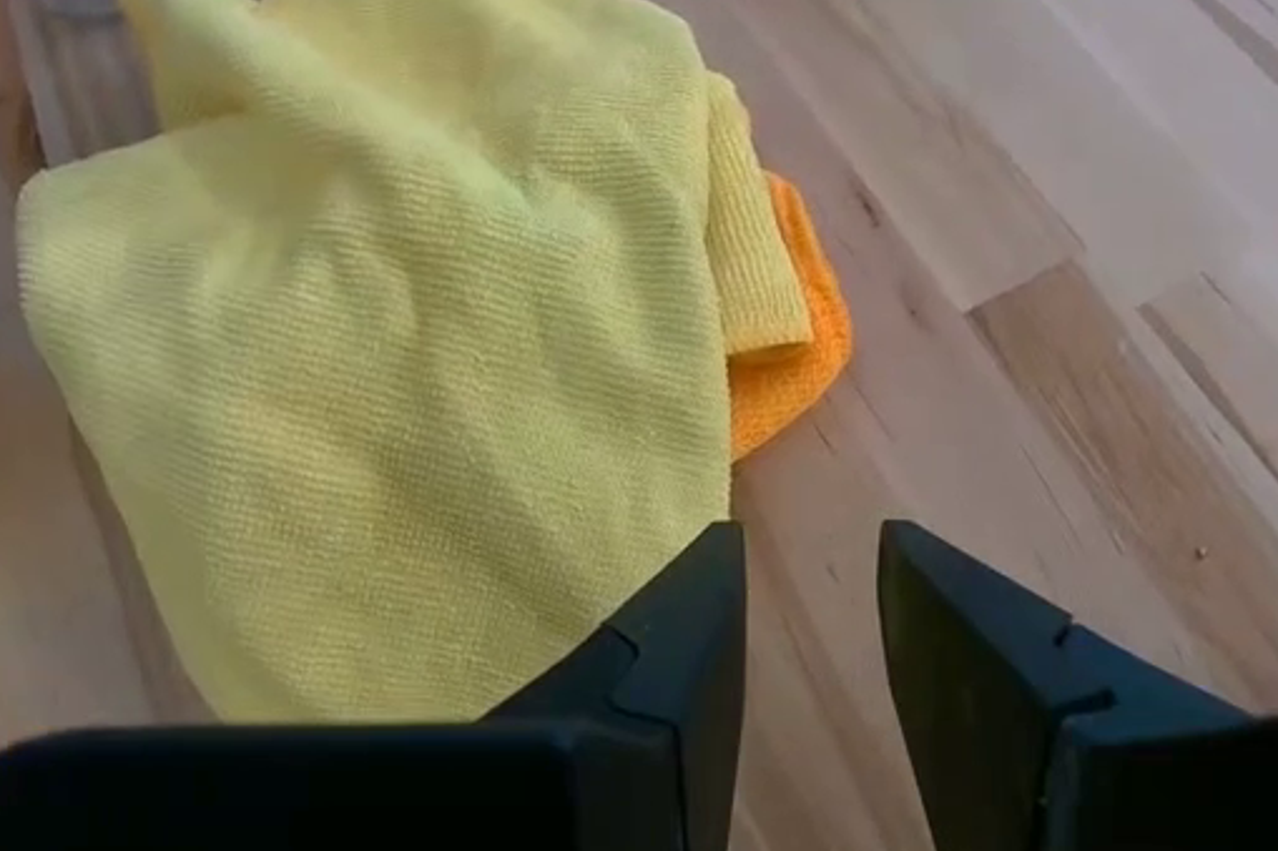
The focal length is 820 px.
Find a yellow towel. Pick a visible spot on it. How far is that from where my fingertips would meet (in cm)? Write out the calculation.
Where the fingertips would meet: pixel (827, 555), depth: about 10.9 cm
Yellow towel: pixel (382, 340), depth: about 16.9 cm
Forward = object depth - fingertip depth = 16.9 - 10.9 = 6.0 cm
Right of the fingertips: about -8.7 cm
Down from the fingertips: about -3.4 cm
Distance = sqrt(forward^2 + right^2 + down^2) = sqrt(6.0^2 + (-8.7)^2 + (-3.4)^2) = 11.1 cm
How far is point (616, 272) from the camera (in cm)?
17.9
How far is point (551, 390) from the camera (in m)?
0.172
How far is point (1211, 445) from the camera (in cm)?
21.3
